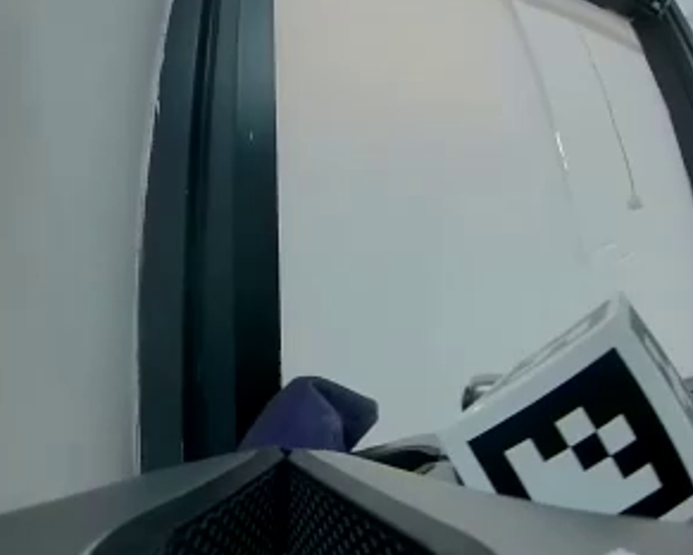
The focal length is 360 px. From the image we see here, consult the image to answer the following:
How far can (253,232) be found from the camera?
10.01 inches

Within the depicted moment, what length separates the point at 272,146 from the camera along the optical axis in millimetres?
270

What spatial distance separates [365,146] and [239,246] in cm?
20.4

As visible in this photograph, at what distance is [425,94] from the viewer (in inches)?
16.33

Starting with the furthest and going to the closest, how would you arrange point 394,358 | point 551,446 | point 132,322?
point 394,358 > point 132,322 > point 551,446

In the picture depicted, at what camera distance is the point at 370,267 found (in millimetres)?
364

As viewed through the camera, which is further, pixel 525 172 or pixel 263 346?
pixel 525 172

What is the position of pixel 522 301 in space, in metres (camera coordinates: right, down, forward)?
(0.206, 0.027, 0.410)

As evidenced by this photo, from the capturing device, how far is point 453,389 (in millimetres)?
372

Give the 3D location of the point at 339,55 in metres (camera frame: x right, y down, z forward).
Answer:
(-0.001, -0.262, 0.391)

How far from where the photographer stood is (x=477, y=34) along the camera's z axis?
460mm

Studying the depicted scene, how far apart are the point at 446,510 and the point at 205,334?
20.1cm

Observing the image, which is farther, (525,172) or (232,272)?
(525,172)

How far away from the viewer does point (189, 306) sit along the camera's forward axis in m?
0.228

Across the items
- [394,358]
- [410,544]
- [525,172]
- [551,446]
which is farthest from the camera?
[525,172]

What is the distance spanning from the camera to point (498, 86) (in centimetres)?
45.2

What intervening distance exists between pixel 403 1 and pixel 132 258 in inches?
19.23

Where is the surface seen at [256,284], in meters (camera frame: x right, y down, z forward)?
(-0.064, 0.005, 0.250)

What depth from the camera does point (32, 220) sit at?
0.375 feet

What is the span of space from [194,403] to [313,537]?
0.166 metres

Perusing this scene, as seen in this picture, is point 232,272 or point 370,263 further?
point 370,263

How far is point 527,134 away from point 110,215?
49.1 centimetres

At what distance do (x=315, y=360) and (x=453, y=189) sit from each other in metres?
0.244
